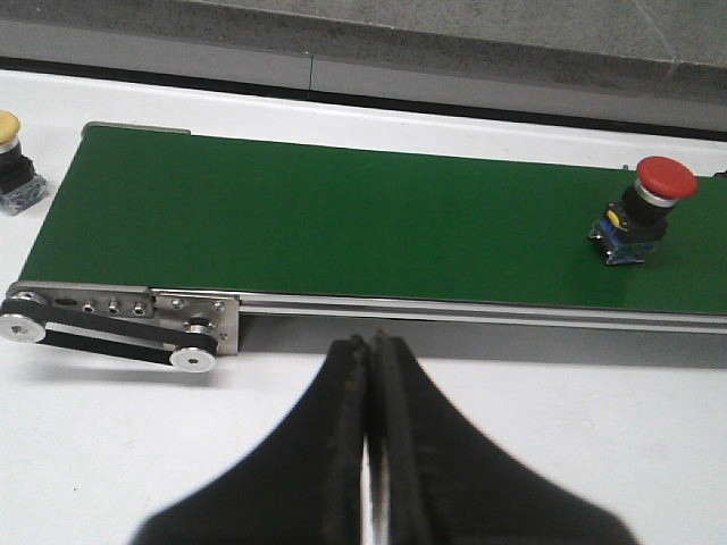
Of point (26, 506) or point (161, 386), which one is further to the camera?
point (161, 386)

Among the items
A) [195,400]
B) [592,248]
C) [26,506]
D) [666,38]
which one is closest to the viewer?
[26,506]

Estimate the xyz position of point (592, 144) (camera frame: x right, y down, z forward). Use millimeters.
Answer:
(253, -114, 623)

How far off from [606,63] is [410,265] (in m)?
0.355

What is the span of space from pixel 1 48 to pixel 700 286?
65.9 centimetres

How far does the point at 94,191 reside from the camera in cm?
38.2

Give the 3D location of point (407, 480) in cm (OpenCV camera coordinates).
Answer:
(0.5, 2.8, 6.7)

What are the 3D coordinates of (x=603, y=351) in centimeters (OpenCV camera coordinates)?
(18.7, 8.2, 43.9)

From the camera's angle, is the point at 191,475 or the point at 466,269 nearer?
the point at 191,475

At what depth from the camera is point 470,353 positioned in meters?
0.422

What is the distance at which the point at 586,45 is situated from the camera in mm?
571

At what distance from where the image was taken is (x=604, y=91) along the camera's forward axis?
0.606 meters

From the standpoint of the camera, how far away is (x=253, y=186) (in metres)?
0.407

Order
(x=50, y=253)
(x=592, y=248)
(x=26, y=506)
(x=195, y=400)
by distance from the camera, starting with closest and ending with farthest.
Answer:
(x=26, y=506) → (x=50, y=253) → (x=195, y=400) → (x=592, y=248)

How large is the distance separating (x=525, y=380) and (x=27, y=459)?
0.328 meters

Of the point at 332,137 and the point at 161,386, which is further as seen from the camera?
the point at 332,137

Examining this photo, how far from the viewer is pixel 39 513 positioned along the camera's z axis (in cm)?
30.9

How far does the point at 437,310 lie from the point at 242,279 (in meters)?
0.127

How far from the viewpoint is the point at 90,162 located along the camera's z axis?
39.9 centimetres

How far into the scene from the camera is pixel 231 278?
0.349 m

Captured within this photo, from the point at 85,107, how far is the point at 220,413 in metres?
0.351

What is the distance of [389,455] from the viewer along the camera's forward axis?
0.077 meters

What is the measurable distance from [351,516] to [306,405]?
2.2cm
